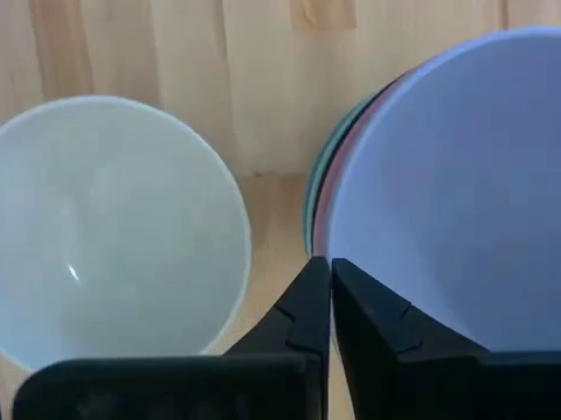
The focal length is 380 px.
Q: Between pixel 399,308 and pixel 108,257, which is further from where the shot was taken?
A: pixel 108,257
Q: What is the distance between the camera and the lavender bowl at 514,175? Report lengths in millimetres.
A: 138
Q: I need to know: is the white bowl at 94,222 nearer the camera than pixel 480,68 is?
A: No.
